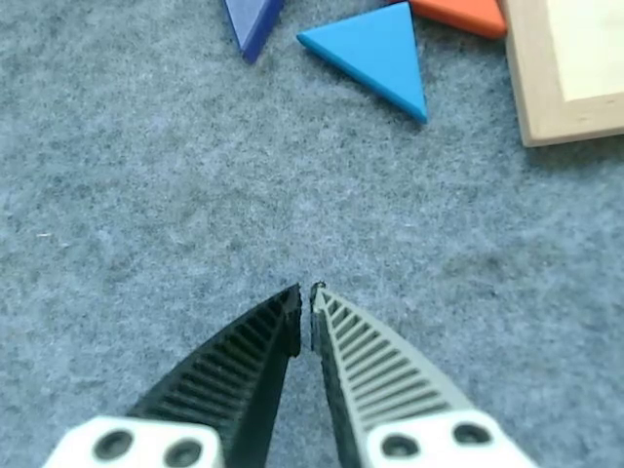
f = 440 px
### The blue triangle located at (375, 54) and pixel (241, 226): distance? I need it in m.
The distance is about 0.063 meters.

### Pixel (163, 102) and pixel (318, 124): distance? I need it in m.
The distance is about 0.050 meters.

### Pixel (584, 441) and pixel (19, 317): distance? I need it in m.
The distance is about 0.171 meters.

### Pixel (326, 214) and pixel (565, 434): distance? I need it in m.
The distance is about 0.087 meters.

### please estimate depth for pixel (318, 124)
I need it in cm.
About 13.1 centimeters from the camera.

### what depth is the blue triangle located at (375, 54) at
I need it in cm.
Close to 12.2 centimeters.

